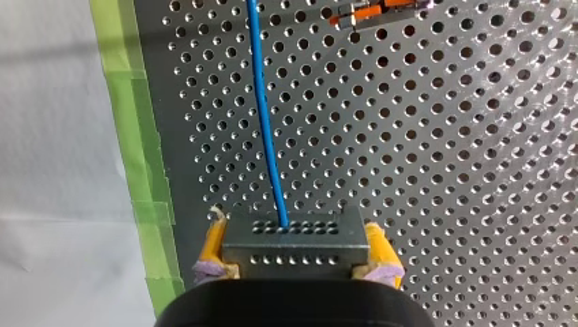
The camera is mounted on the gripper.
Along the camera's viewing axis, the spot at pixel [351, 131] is 343 mm out.
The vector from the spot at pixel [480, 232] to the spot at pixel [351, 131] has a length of 143 mm.
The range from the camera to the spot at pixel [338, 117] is 344 mm.
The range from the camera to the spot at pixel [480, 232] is 355 mm.
